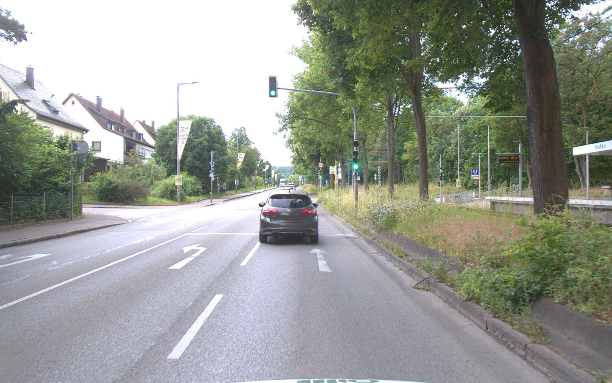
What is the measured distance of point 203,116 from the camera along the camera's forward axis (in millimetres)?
65962

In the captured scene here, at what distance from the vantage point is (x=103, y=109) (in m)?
73.4

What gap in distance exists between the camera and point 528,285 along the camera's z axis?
5.71m

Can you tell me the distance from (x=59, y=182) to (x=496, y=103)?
20.0 meters

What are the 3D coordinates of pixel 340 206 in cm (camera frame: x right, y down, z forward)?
(184, 107, 3226)

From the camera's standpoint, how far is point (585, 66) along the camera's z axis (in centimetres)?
3317

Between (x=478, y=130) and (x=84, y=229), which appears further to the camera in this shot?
(x=478, y=130)

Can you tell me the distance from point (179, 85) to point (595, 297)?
48.1 metres

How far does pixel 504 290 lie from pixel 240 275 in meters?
4.97

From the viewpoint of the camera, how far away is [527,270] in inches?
240

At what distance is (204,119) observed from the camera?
65.9 m

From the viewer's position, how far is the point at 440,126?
6970 centimetres

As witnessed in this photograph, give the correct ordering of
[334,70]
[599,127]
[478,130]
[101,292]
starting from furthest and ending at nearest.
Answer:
[478,130] → [599,127] → [334,70] → [101,292]

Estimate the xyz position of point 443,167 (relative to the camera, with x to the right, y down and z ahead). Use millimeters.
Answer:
(17215, -2574, 66681)

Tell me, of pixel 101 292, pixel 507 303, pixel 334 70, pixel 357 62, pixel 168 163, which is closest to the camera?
pixel 507 303

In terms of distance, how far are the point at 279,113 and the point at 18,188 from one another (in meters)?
17.5

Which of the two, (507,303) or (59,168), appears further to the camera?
(59,168)

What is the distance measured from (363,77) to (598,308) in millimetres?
16300

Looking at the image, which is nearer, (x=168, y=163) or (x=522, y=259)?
(x=522, y=259)

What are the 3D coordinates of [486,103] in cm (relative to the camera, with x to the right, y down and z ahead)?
(473, -217, 1385)

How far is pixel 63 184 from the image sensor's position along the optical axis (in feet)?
79.9

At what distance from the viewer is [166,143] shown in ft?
210

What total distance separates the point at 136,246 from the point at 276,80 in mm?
11536
